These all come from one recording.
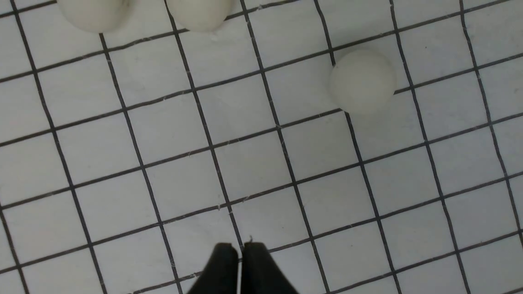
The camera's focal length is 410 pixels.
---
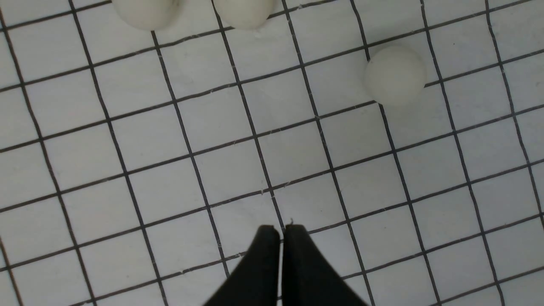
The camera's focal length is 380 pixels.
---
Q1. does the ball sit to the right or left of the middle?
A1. right

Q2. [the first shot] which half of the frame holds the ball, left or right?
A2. right

